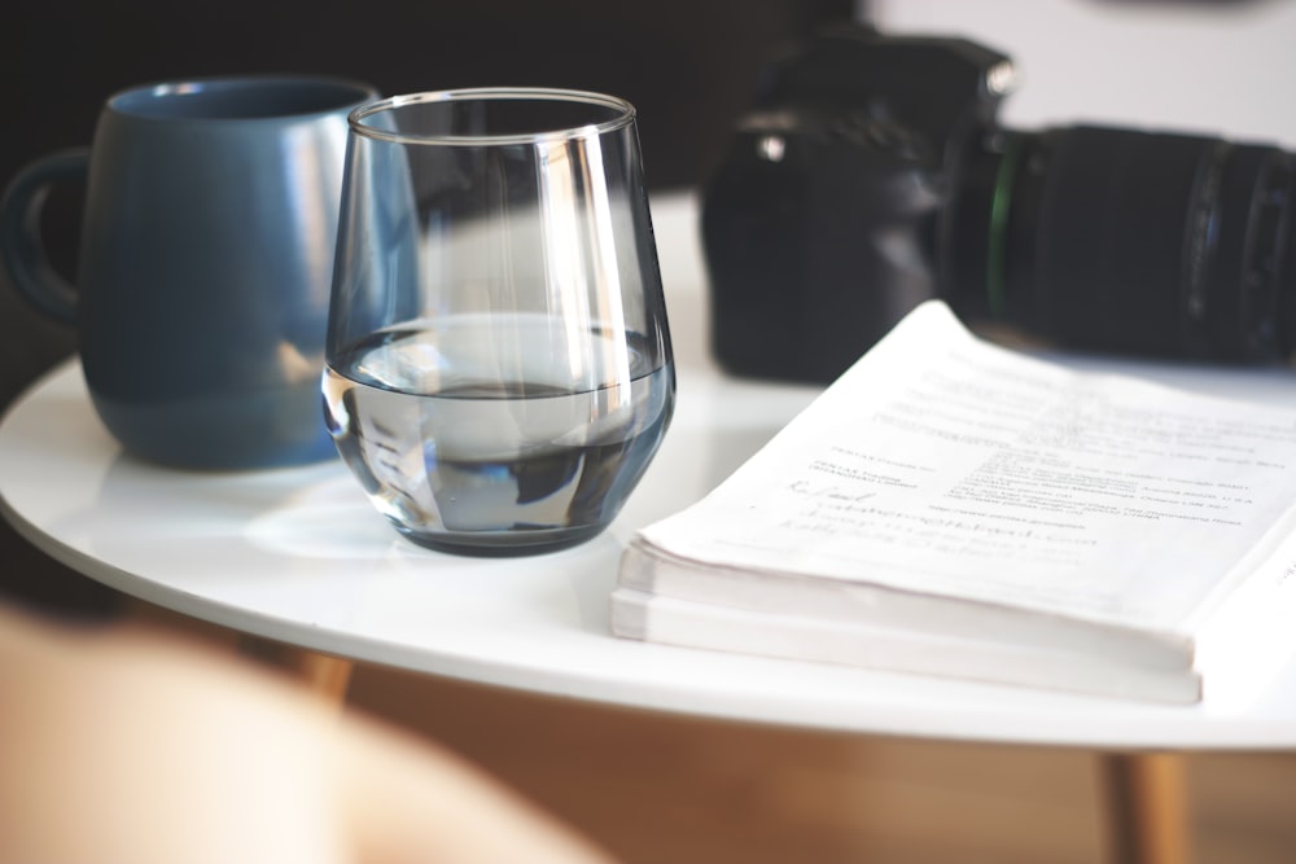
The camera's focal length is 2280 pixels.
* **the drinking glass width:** 8 centimeters.
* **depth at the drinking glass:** 53 centimeters.
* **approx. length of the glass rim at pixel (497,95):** 7 centimeters.
